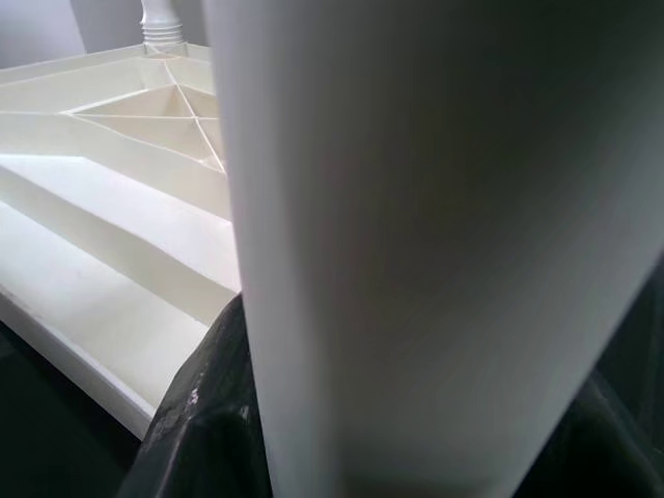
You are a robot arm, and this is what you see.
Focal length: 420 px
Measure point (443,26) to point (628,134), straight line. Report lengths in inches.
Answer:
0.9
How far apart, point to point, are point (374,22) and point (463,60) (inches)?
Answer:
0.4
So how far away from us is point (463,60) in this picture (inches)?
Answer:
1.6
